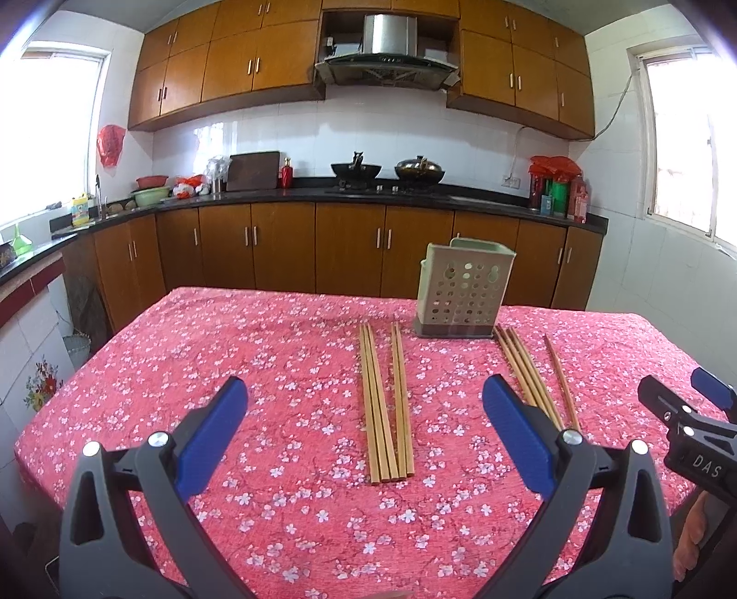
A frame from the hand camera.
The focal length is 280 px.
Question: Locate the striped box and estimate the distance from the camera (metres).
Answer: I can't find the striped box in this picture.

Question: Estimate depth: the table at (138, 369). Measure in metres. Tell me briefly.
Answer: Around 0.27 m.

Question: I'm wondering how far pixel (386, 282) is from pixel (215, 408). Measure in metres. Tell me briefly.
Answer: About 1.53 m apart.

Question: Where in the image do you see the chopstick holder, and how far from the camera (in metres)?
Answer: (465, 295), 0.39 m

